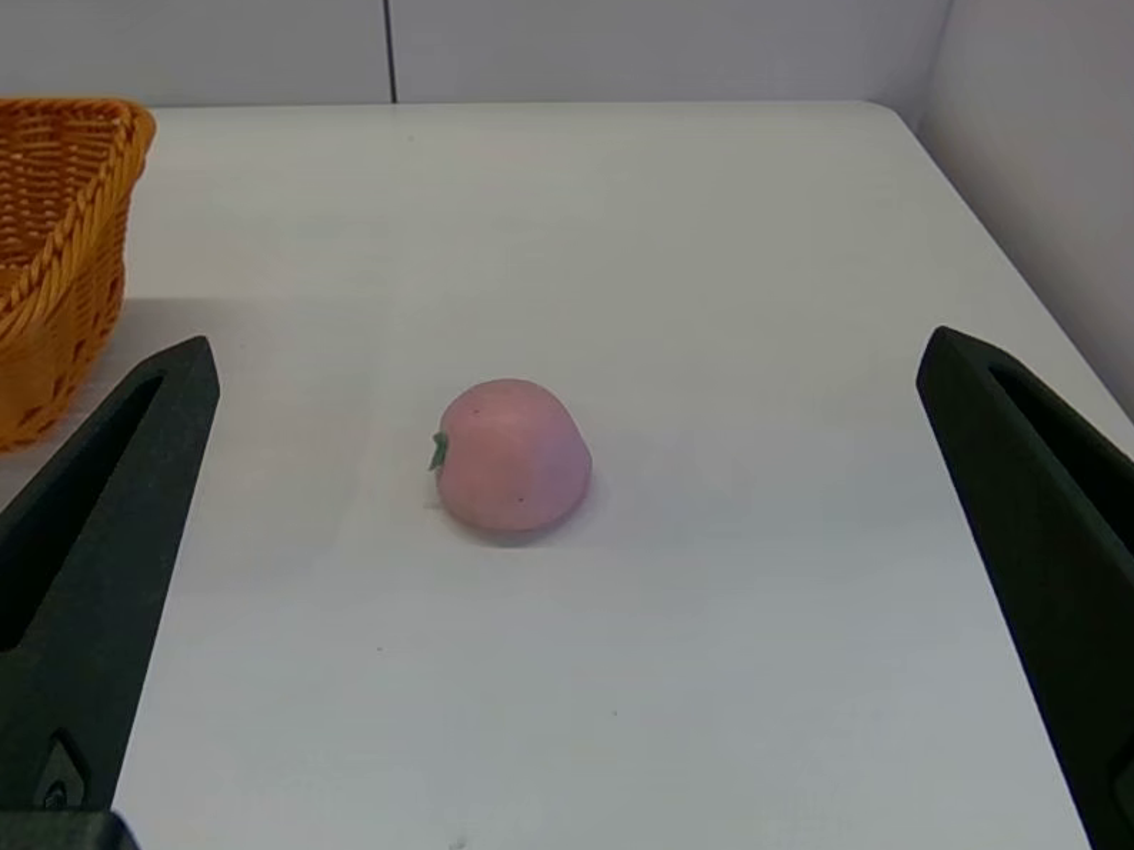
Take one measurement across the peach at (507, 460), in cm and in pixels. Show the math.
Actual span ≈ 6.1 cm
Edges: (433, 460), (590, 460)
Span in the image = 590 - 433 = 157 px
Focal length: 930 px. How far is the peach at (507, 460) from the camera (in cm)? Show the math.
Distance = focal length * actual span / span in the image = 930 * 6.1 / 157 = 36.1 cm
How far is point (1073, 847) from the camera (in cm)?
26.6
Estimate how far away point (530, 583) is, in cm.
34.9
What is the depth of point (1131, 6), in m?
0.454
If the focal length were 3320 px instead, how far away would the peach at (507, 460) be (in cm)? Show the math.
Distance = focal length * actual span / span in the image = 3320 * 6.1 / 157 = 129.0 cm
